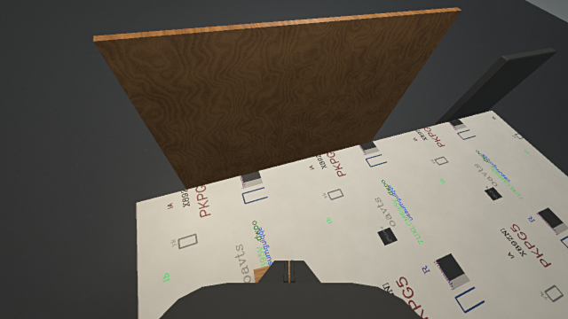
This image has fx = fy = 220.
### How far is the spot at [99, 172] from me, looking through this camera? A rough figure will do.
113 cm

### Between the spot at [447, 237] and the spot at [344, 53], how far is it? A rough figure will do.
57 cm

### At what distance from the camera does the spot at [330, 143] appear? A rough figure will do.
114 cm

